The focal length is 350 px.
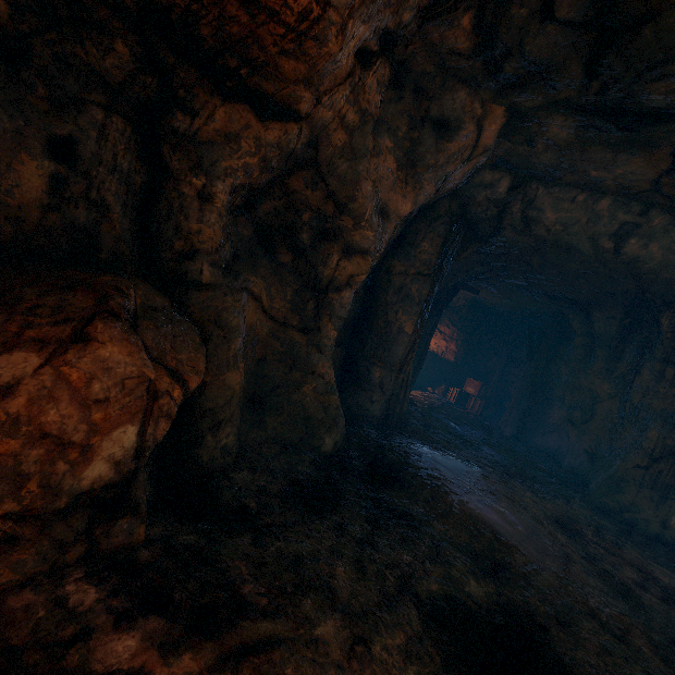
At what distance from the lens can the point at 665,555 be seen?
5610 mm

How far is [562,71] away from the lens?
11.4 ft

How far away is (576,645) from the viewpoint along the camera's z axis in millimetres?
2629

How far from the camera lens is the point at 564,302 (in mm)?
10115

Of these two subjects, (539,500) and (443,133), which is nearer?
(443,133)

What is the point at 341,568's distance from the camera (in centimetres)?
244

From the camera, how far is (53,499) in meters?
1.62

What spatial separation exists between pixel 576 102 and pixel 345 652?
5478 millimetres

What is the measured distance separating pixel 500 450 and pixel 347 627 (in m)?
7.94

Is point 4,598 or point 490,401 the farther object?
point 490,401

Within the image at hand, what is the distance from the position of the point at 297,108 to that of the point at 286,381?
293 centimetres

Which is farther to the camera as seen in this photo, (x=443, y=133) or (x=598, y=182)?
(x=598, y=182)

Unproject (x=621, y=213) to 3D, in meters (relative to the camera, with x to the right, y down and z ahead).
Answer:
(4.83, -2.10, 5.95)

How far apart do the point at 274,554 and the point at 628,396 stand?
9.21 meters

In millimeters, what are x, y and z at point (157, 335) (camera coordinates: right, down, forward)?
(-1187, -10, 2287)

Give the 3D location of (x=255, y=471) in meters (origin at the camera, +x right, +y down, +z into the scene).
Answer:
(-0.78, 1.27, 3.29)

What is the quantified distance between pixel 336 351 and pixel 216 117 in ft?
14.6

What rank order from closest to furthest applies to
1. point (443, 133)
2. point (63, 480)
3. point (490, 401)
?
point (63, 480), point (443, 133), point (490, 401)

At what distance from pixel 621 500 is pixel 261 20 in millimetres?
8994

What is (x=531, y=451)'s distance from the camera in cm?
1090

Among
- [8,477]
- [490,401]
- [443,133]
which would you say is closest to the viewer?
[8,477]

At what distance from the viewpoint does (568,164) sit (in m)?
5.44

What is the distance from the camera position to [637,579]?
427 centimetres
